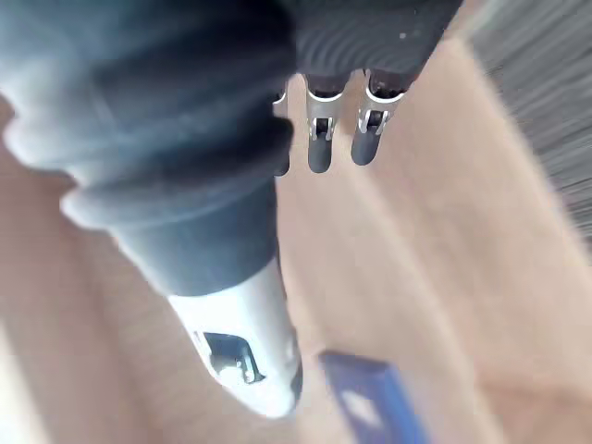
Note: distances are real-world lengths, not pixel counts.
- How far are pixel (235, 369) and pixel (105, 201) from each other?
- 68 mm
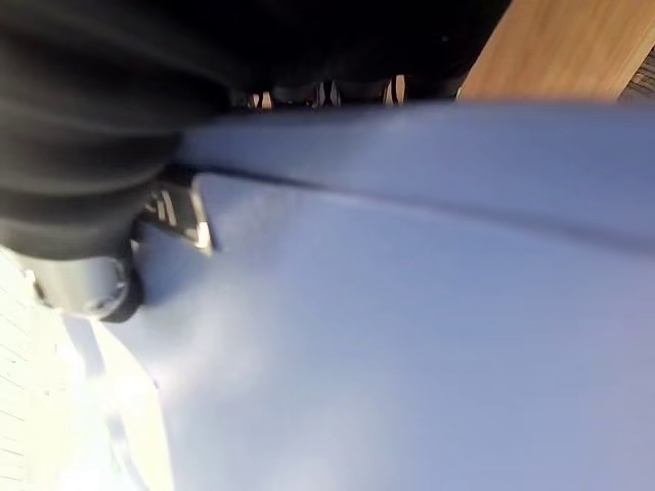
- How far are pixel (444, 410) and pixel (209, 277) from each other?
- 77 mm
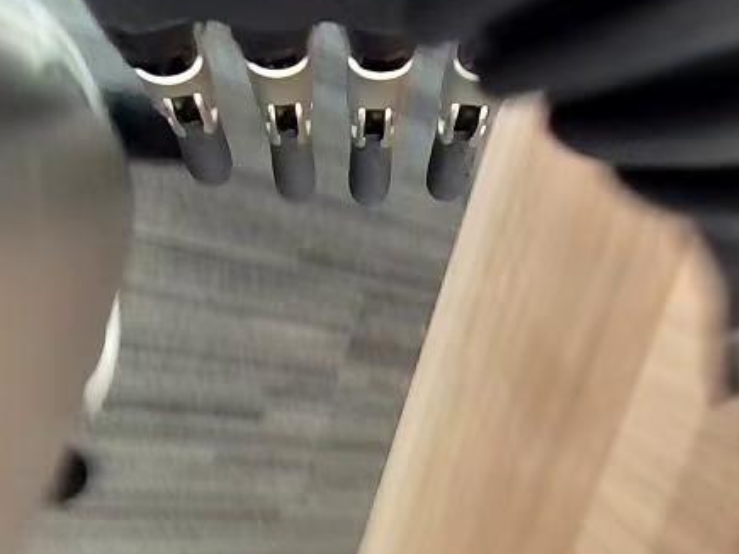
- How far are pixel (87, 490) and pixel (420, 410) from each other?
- 438 mm
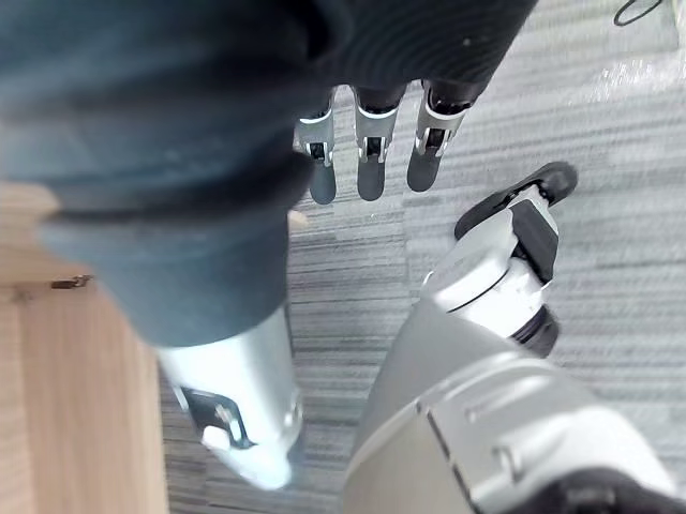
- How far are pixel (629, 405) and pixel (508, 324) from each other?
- 431 mm
